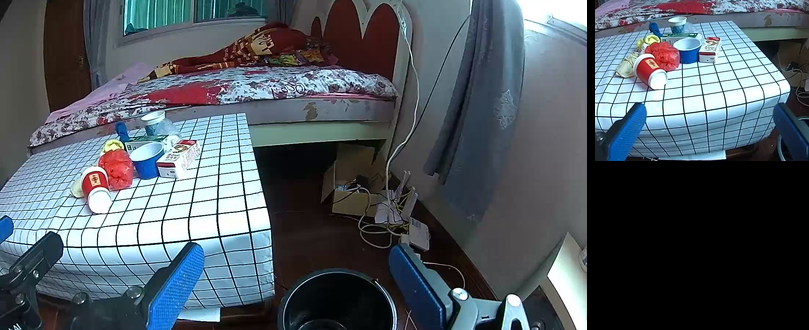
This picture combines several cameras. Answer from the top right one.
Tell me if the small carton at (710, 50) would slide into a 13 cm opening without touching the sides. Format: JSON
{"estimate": true}
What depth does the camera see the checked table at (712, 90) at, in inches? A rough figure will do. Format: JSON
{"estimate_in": 14}
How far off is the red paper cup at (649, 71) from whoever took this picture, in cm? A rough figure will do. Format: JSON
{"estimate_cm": 34}
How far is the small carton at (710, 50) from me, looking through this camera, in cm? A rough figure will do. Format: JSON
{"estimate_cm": 44}
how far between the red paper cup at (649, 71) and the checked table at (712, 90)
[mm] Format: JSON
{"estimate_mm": 155}
